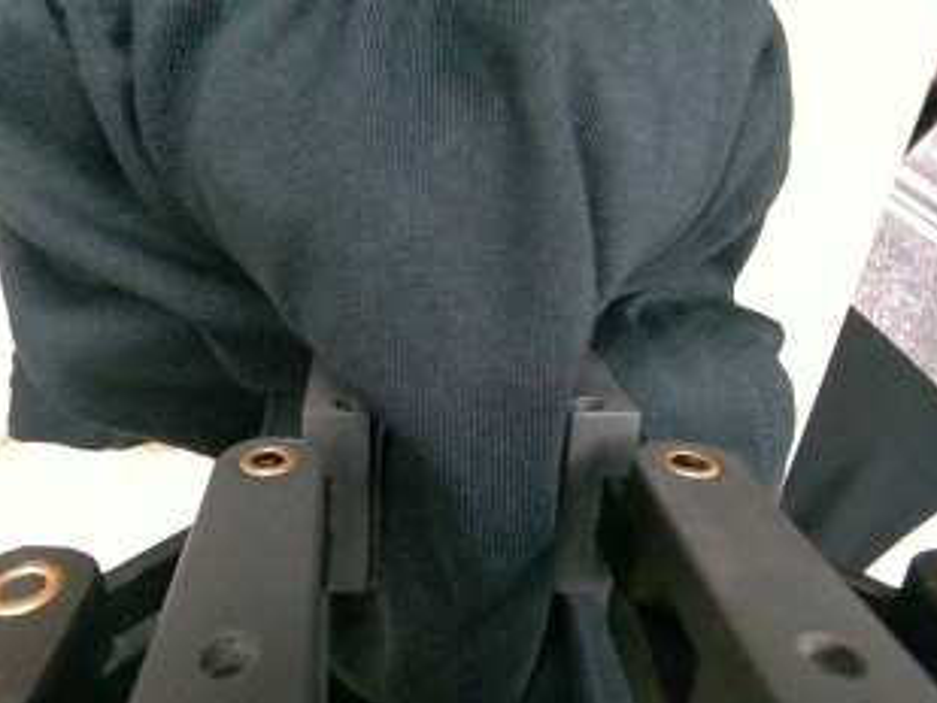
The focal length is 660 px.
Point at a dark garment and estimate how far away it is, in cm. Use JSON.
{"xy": [432, 192], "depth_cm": 7.7}
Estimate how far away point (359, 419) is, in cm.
8.1
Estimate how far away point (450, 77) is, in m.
0.077
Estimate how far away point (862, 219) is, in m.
0.223
